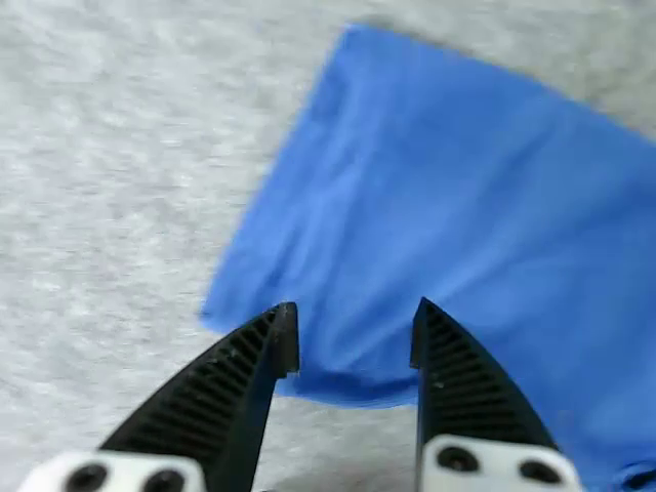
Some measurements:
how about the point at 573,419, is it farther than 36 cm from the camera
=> No.
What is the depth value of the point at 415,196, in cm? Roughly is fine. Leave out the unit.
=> 18
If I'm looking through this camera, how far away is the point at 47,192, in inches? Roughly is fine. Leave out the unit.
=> 7
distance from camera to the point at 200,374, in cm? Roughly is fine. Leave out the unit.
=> 10
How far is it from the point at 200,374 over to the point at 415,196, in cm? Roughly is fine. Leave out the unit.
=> 11
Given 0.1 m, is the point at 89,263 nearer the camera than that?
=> No.
